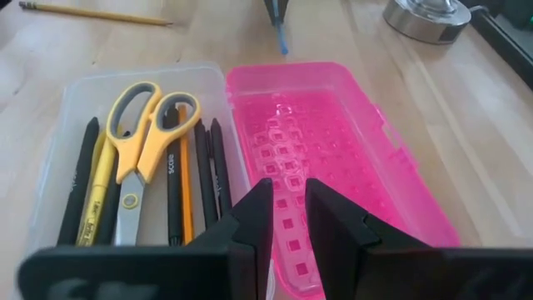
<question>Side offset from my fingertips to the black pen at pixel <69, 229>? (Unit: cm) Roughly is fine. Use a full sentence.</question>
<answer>The side-to-side move that centers the gripper on the black pen at pixel <69, 229> is 14 cm left.</answer>
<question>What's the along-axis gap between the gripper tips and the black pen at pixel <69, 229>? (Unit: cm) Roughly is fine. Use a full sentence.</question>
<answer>Moving straight along its axis, the tool tip reaches the level of the black pen at pixel <69, 229> after 5 cm.</answer>
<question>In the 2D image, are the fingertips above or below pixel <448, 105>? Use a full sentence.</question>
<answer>In the 2D image, the fingertips are below pixel <448, 105>.</answer>
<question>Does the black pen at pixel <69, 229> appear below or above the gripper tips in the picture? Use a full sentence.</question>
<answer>In the picture, the black pen at pixel <69, 229> is below the gripper tips.</answer>
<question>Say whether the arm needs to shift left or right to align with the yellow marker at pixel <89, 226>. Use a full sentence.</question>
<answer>To reach the yellow marker at pixel <89, 226>, the hand has to go left.</answer>
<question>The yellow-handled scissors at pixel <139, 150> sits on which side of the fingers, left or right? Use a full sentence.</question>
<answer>Compared with the jaws, the yellow-handled scissors at pixel <139, 150> is off to the left.</answer>
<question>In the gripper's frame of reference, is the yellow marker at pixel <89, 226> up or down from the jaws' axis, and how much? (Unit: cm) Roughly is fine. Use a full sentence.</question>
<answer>The gripper's vertical error to the yellow marker at pixel <89, 226>, expressed in its own frame, is 6 cm down.</answer>
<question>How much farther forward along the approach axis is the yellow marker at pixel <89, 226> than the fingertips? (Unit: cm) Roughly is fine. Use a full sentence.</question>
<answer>For the fingertips to be even with the yellow marker at pixel <89, 226>, the arm must advance 6 cm.</answer>
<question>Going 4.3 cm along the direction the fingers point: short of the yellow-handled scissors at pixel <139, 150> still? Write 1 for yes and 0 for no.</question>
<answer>1</answer>
